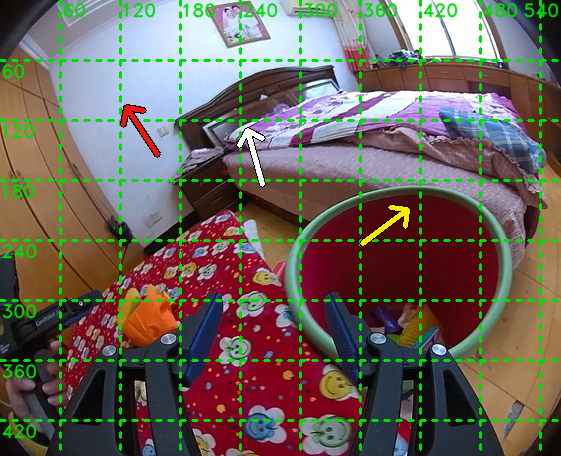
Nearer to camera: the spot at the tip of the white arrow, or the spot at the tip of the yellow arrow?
the spot at the tip of the yellow arrow

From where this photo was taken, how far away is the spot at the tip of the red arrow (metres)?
1.32 m from the camera.

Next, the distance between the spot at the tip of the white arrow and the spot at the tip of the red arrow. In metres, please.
It comes to 1.19 m.

